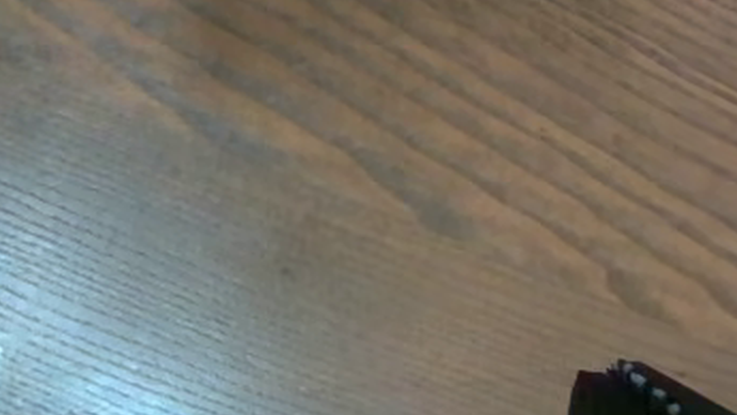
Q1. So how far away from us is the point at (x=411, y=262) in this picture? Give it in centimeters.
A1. 26.4 cm

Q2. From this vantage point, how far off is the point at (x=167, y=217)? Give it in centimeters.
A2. 23.8 cm

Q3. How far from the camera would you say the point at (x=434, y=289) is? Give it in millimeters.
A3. 269 mm

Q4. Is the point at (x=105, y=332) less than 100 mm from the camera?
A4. No

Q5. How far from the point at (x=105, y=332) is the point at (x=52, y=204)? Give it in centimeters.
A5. 5.0 cm

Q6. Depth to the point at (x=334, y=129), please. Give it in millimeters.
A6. 248 mm

